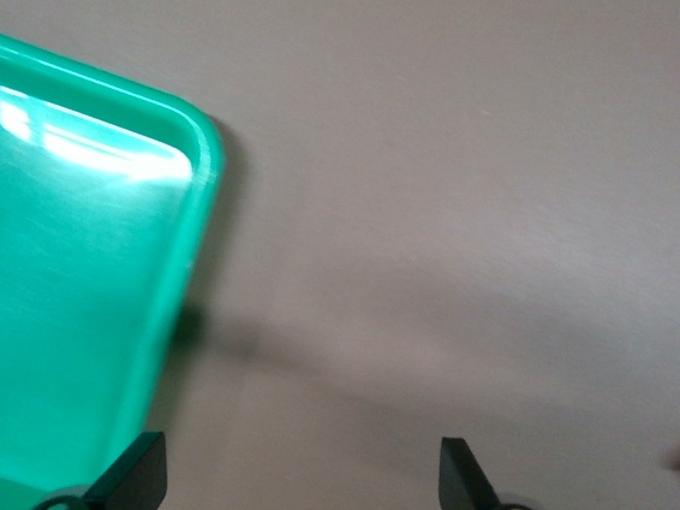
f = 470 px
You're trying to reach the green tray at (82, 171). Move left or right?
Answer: Left.
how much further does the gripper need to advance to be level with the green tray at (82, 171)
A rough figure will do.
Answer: 9 centimetres.
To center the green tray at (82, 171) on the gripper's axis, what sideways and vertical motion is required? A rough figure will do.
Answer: 12 centimetres left; 12 centimetres up.
